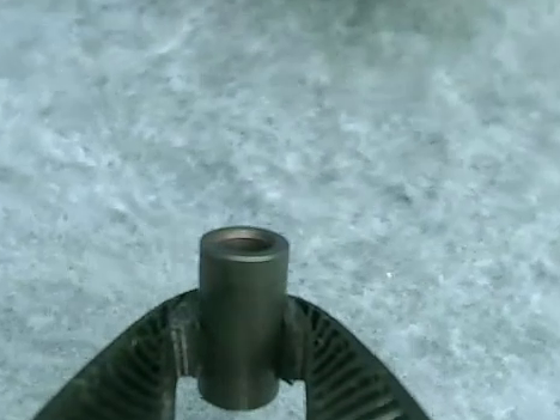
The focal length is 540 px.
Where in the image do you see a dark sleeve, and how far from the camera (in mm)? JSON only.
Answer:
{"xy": [242, 279], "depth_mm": 105}

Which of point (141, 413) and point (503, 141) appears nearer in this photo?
point (141, 413)

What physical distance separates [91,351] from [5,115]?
70mm

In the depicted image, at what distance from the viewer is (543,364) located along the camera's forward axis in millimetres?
157

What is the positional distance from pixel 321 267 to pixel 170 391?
6.6 centimetres

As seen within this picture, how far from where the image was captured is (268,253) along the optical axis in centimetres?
10.7

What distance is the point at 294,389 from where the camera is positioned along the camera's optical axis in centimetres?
15.9

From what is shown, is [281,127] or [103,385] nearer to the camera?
[103,385]

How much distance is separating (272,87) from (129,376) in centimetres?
8.3

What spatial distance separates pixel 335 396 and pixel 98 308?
0.285 feet

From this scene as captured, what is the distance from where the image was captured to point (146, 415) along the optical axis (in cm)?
8.7

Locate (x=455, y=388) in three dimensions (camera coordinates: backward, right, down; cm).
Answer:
(-15.8, 5.1, 5.2)

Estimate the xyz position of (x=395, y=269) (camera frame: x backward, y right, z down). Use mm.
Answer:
(-152, 32, 17)

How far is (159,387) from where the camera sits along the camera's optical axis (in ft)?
0.309

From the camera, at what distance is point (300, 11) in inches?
5.56

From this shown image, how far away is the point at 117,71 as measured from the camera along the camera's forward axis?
143mm

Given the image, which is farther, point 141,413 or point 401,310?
point 401,310

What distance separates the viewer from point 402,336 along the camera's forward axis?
15.5 cm
